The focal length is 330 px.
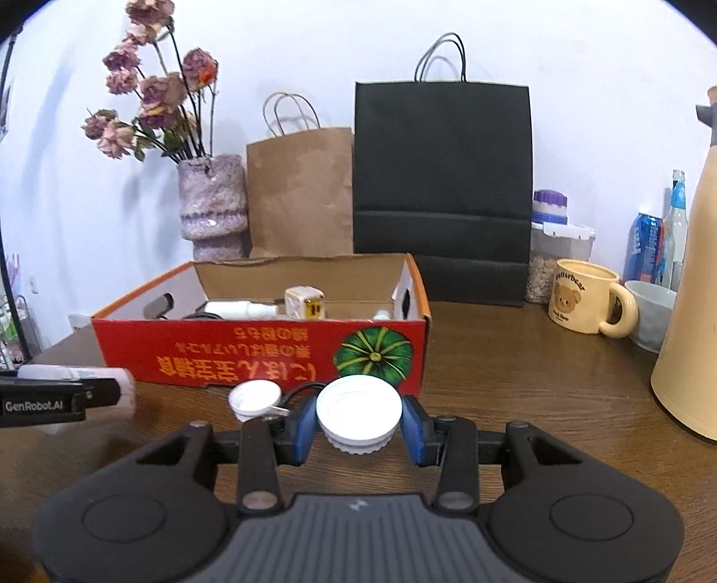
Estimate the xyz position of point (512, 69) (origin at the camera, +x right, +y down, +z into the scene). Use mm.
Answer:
(260, -433, 400)

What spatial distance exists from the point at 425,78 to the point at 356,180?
24.2 cm

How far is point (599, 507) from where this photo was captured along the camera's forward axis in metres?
0.044

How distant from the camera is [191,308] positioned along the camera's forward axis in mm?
439

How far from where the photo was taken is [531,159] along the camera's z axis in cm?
36.6

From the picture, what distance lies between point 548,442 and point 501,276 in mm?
403

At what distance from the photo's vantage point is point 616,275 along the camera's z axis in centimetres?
34.5

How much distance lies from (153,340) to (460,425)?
0.269 metres

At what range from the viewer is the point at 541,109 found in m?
0.419

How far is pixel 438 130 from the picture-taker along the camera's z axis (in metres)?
0.391

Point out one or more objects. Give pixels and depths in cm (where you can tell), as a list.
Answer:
- tall cream jug [690, 292]
- red cardboard box [260, 354]: 25.3 cm
- bear mug [583, 296]: 34.5 cm
- white bowl [652, 312]
- white round lid [359, 415]: 12.7 cm

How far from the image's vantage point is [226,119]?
54.3 centimetres

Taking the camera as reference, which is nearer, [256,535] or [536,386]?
[256,535]

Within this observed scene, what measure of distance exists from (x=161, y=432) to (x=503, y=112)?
1.732ft

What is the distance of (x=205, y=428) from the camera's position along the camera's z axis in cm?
8.5

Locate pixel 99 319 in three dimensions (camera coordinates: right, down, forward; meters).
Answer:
(-0.258, -0.004, 0.256)

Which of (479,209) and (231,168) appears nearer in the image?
(479,209)

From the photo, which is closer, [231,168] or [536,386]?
[536,386]
